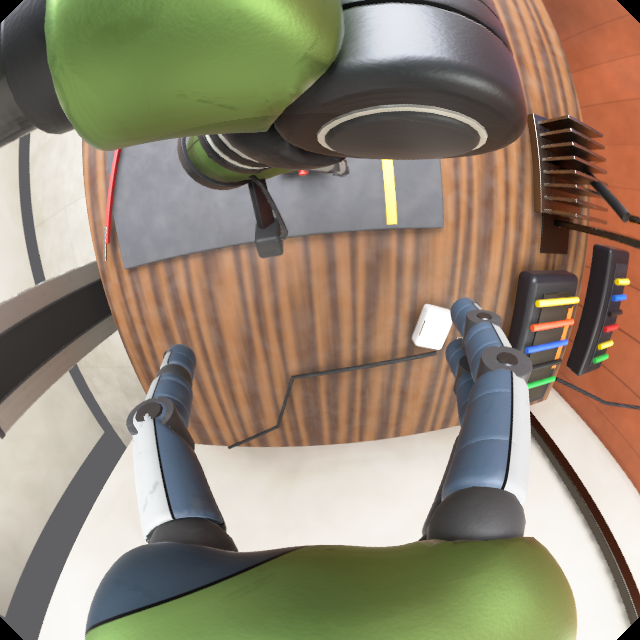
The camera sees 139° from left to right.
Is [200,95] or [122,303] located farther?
[122,303]

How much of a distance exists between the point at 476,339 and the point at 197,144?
0.576 ft

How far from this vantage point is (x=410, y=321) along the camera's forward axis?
0.548 m

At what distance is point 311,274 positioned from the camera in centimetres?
50.8

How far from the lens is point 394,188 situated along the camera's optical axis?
1.393 ft

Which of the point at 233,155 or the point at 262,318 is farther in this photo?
the point at 262,318

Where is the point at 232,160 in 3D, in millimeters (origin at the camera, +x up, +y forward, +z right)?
(79, 109, -44)

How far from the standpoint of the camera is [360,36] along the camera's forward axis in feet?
0.085

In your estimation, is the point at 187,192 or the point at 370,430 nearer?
the point at 187,192

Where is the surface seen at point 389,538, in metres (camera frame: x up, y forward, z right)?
(-0.790, 0.697, 0.251)

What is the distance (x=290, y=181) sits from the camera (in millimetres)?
423

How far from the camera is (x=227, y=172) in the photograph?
13.4 centimetres

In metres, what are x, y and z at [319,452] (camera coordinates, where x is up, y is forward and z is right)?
(-0.625, 1.134, -0.002)

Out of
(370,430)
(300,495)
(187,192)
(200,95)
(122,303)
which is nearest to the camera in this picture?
(200,95)

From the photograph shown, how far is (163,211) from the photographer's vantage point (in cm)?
43.6

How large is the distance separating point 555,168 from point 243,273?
0.760 metres

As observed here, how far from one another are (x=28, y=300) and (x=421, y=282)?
926 millimetres

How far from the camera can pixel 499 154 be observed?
390 millimetres

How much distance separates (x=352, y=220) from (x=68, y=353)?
0.791 metres

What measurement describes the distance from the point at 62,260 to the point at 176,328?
5.448 feet

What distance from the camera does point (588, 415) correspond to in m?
0.840

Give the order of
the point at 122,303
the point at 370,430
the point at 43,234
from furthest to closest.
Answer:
the point at 43,234
the point at 370,430
the point at 122,303

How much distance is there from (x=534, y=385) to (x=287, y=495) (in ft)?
3.240
